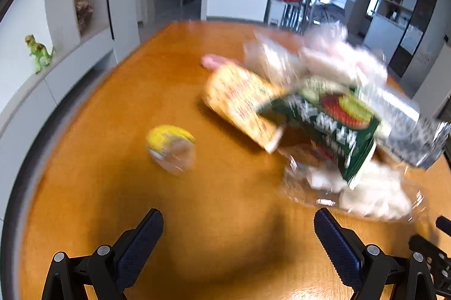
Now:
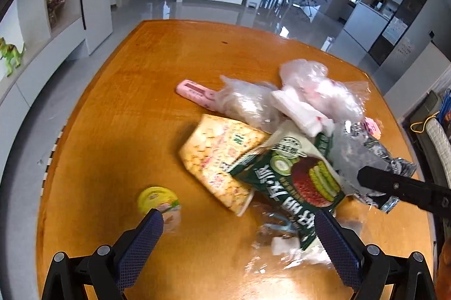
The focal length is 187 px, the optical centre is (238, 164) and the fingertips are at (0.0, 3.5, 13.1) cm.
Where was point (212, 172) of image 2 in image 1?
[237, 104]
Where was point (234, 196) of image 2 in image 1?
[261, 132]
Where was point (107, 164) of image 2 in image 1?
[127, 116]
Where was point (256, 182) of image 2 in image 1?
[285, 112]
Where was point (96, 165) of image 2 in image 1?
[116, 117]
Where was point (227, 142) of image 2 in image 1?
[251, 88]
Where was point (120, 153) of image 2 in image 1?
[142, 107]
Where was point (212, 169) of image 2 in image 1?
[237, 101]
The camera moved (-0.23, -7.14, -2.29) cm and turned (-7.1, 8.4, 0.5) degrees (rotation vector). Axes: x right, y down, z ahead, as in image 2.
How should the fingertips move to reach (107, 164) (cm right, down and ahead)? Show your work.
In image 1: (127, 116)
Lens distortion: too large to triangulate
Depth by eye ≈ 16.9 cm
Right of the camera ≈ -14.5 cm
Down from the camera ≈ 0.0 cm
From the fingertips = (right, down, depth) - fingertips = (-14.5, 0.0, 16.9) - (0.0, 3.5, 13.1) = (-14.5, -3.5, 3.8) cm
Would closing now pinch that exact spot? no
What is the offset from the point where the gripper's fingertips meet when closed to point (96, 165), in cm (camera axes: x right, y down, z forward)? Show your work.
In image 1: (116, 117)
Lens distortion: too large to triangulate
Depth by eye ≈ 16.4 cm
Right of the camera ≈ -16.0 cm
Down from the camera ≈ 0.0 cm
From the fingertips = (right, down, depth) - fingertips = (-16.0, 0.0, 16.4) - (0.0, 3.5, 13.1) = (-16.0, -3.5, 3.3) cm
Would closing now pinch that exact spot? no
